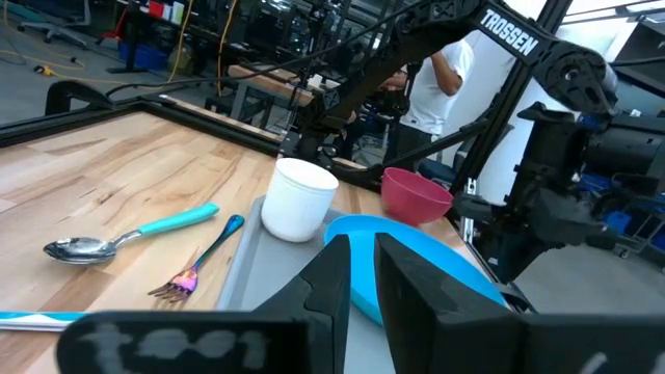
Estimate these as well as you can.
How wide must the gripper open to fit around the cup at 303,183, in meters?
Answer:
About 0.082 m.
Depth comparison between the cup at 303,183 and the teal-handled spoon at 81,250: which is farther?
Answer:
The cup.
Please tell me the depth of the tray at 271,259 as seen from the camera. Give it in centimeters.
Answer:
About 40.3 cm.
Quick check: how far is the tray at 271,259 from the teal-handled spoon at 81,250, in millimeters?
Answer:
About 187 mm.
